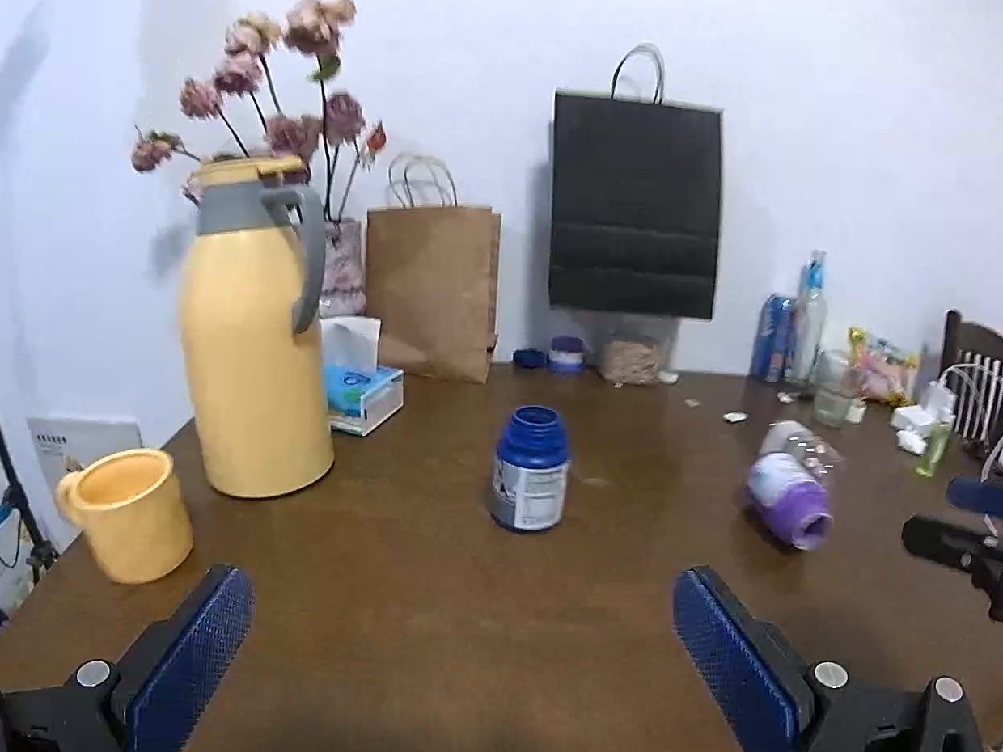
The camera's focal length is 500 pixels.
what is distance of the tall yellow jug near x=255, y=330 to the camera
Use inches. ~15.2in
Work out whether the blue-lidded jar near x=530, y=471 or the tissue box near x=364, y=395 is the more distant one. The tissue box
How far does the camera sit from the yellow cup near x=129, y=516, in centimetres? ~30.7cm
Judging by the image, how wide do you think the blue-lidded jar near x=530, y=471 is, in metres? ~0.064m
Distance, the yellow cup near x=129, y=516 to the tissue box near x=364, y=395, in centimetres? ~30.5cm
